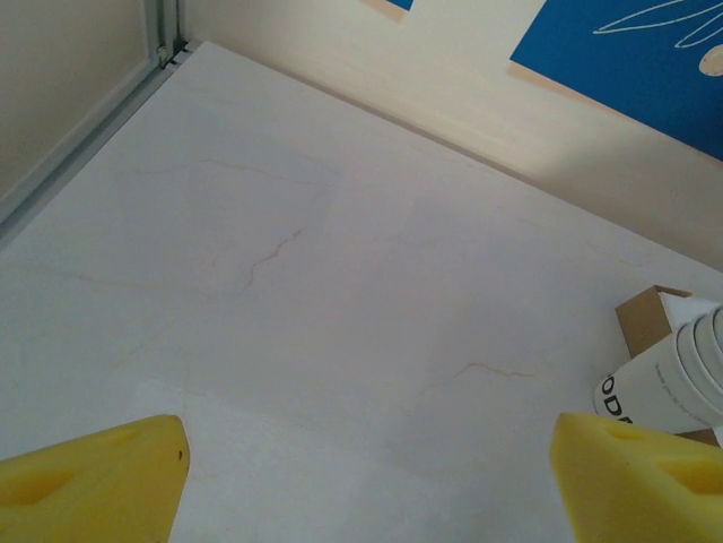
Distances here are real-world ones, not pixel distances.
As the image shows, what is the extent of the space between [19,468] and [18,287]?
332 millimetres

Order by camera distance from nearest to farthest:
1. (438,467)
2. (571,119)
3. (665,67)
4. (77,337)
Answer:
(77,337)
(438,467)
(665,67)
(571,119)

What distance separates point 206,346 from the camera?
0.352 metres

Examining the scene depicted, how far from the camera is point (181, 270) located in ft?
1.244

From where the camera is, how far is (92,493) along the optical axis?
64mm

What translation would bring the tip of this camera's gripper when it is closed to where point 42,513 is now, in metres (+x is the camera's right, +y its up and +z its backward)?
(-0.044, 0.003, 0.035)

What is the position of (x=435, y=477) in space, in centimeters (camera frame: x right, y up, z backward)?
(5.9, -16.5, -35.4)

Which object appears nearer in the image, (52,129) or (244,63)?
(52,129)

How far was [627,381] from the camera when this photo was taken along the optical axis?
40.3 cm

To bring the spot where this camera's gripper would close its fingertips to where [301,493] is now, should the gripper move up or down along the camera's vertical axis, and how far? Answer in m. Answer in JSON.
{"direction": "down", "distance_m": 0.125}

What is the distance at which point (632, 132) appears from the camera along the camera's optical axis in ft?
1.738

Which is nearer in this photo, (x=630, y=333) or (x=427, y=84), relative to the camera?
(x=630, y=333)

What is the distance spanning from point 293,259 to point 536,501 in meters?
0.298

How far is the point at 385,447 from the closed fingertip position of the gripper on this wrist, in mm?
282

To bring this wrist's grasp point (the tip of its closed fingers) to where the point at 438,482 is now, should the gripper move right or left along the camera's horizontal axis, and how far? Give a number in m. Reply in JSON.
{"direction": "right", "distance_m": 0.060}

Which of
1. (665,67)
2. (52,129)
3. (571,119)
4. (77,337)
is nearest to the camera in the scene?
(77,337)

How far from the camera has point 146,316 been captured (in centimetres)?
35.0

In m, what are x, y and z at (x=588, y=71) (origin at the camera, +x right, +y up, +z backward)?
(0.251, 0.220, -0.488)

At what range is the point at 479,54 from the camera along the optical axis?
0.500 meters

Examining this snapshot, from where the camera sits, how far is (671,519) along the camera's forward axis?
5.9 cm

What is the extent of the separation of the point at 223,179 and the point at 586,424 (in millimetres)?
423

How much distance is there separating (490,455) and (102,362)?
319 mm

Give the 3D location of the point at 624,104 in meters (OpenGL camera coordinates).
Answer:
(0.302, 0.191, -0.506)

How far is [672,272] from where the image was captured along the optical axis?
0.598 meters

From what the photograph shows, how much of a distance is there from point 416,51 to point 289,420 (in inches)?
16.71

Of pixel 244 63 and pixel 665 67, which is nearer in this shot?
pixel 665 67

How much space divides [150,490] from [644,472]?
0.083m
